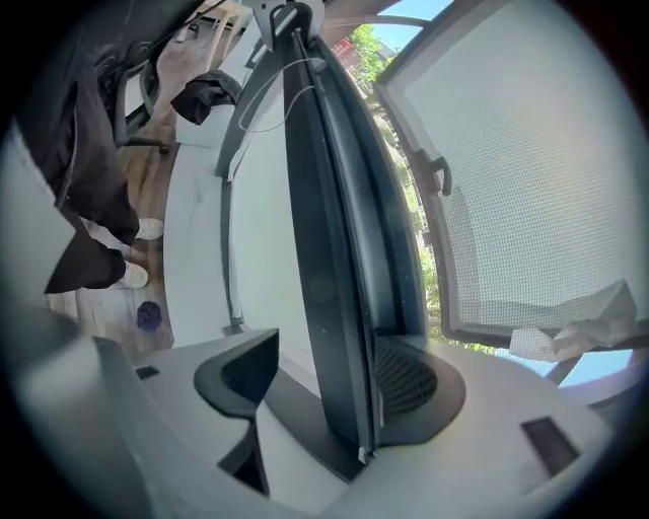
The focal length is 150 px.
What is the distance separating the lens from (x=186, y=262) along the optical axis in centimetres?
61.6

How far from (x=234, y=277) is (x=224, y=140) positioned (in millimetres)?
695

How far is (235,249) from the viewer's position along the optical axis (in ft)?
2.379

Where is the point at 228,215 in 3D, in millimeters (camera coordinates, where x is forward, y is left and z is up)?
(773, 545, 227)

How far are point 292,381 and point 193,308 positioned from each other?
666mm

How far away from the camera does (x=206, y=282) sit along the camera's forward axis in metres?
0.664

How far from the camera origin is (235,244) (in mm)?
722

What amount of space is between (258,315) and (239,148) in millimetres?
769

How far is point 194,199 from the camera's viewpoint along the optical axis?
2.178 ft

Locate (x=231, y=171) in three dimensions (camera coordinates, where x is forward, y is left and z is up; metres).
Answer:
(0.721, 0.521, 0.469)

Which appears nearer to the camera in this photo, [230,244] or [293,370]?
[293,370]

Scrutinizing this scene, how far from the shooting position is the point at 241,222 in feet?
2.117

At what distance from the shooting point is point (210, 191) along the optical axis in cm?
72.0

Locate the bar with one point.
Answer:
[326,204]

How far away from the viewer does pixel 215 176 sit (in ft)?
2.431

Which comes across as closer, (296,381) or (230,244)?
(296,381)

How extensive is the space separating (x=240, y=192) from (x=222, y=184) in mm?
251

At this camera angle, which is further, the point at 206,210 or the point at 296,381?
the point at 206,210
